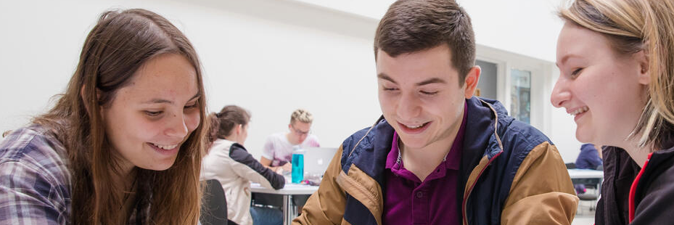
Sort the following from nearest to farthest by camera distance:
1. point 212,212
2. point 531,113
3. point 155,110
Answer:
point 155,110 < point 212,212 < point 531,113

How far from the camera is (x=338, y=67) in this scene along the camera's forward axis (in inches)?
239

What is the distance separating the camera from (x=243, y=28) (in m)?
5.15

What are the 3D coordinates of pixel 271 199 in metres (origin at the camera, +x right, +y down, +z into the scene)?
(-0.51, 0.69, 4.19)

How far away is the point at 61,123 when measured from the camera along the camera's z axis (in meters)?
1.23

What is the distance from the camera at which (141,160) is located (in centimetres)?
128

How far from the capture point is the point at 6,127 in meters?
3.85

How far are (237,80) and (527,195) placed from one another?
4197 millimetres

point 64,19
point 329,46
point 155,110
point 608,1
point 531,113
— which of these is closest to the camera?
point 608,1

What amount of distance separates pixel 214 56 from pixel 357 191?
3826mm

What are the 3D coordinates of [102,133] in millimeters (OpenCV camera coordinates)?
(-523, 48, 1211)

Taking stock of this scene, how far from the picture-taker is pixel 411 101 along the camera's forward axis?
1.26 meters

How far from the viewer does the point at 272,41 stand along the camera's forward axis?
539 centimetres

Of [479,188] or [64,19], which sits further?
[64,19]

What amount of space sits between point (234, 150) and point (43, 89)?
1566mm

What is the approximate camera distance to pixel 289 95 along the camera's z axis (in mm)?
5582

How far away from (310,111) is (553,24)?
5293 millimetres

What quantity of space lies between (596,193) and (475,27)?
2.70 meters

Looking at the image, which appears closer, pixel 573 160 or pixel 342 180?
pixel 342 180

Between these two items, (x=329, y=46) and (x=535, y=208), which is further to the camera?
(x=329, y=46)

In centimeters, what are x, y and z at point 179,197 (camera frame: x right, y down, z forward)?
(-42, 23, 145)

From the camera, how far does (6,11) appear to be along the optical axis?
3.85 metres

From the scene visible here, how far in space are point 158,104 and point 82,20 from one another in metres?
3.48
